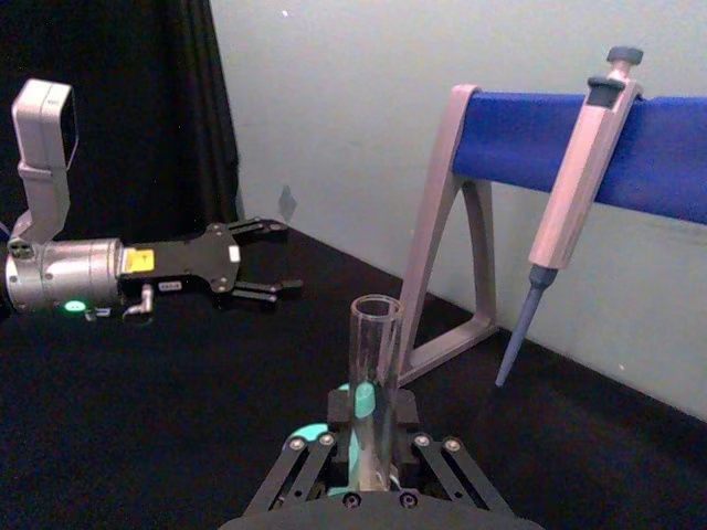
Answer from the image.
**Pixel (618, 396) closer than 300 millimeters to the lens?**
no

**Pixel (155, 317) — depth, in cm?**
approx. 53.4 centimeters

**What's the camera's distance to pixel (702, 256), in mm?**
approx. 347 millimeters

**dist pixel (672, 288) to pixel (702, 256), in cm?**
approx. 3.6 centimeters

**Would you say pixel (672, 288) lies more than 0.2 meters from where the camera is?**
yes

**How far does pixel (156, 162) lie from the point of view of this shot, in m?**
approx. 0.889 meters

